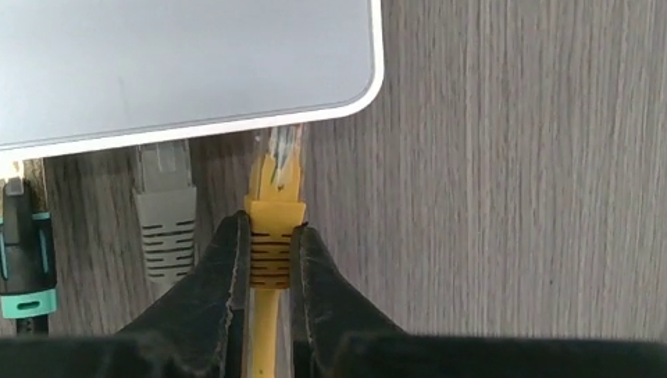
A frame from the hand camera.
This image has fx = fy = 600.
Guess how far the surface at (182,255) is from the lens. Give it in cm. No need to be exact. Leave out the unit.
14
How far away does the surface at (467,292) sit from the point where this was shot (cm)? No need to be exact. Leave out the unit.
20
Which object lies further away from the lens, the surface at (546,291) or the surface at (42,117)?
surface at (546,291)
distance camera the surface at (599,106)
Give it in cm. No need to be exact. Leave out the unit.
21
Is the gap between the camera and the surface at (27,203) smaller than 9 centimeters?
No.
